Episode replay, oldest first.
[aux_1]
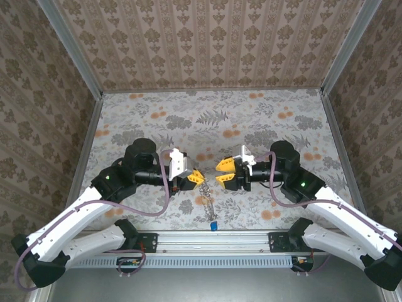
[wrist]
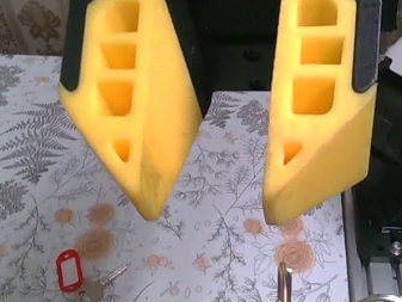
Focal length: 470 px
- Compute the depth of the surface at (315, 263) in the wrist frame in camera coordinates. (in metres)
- 0.44 meters.
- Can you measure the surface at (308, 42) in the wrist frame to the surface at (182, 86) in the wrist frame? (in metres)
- 0.05 meters.
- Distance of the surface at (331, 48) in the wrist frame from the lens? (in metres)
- 0.12 meters.
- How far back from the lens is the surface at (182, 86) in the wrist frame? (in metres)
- 0.15 meters.
